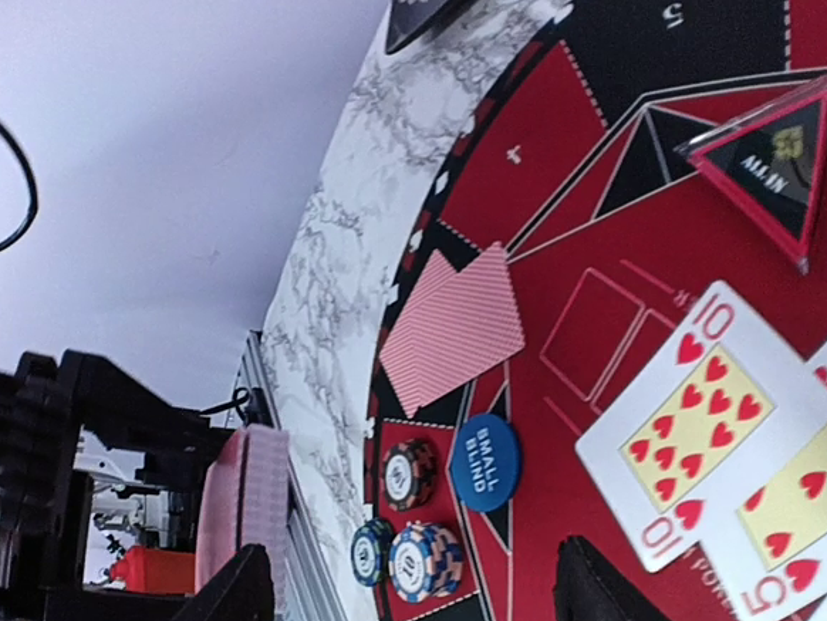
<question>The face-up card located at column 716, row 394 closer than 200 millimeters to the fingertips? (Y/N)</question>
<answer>Y.</answer>
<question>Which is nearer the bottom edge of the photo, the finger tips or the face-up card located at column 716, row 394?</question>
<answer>The finger tips.</answer>
